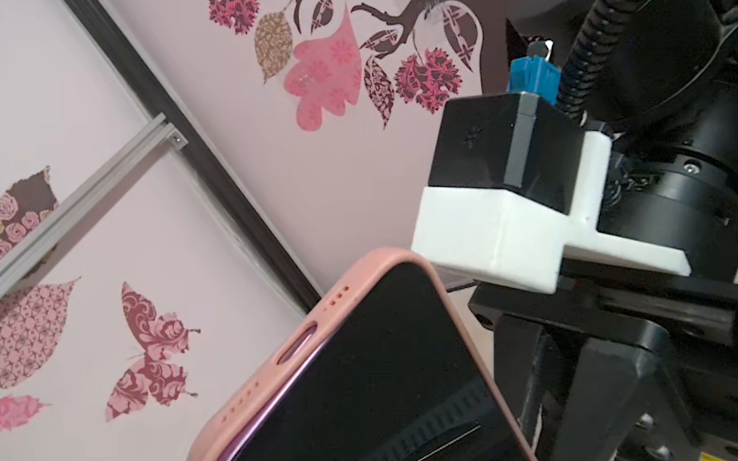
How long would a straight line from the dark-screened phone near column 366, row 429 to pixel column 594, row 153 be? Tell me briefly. I'd say 93 mm.
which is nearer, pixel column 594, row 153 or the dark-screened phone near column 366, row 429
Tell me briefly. That's the dark-screened phone near column 366, row 429.
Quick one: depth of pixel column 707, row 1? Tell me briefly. Close to 203 mm.
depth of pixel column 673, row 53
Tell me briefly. 198 mm or so.
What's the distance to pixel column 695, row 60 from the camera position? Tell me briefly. Somewhere near 201 mm.
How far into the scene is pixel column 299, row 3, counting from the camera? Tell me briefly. Pixel column 299, row 3 sits about 699 mm away.
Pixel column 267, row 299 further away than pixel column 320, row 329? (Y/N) Y
